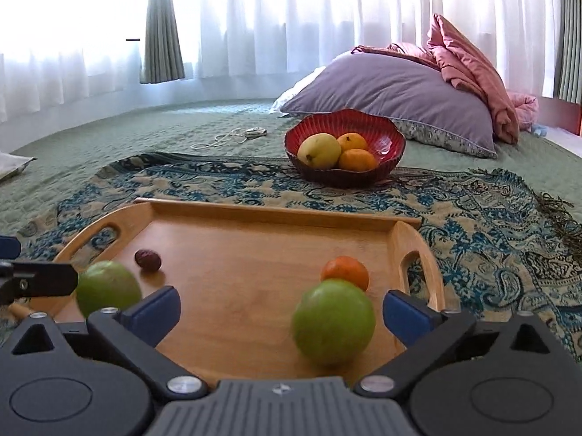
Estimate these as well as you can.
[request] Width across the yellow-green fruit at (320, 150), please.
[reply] about 6.7 centimeters
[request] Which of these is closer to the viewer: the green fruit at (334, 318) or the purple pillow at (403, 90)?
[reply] the green fruit
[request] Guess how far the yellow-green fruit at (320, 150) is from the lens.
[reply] about 54.0 centimeters
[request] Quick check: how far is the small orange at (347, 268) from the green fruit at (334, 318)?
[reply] about 7.6 centimeters
